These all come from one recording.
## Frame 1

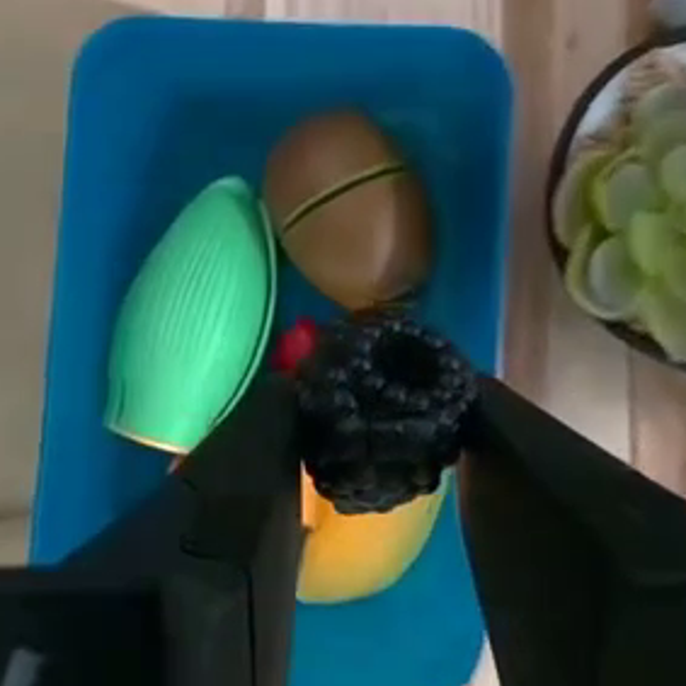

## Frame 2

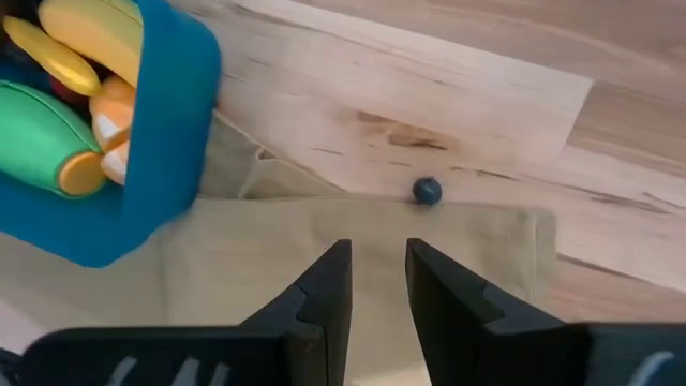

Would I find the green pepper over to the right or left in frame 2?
Left
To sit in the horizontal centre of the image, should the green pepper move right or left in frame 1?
Right
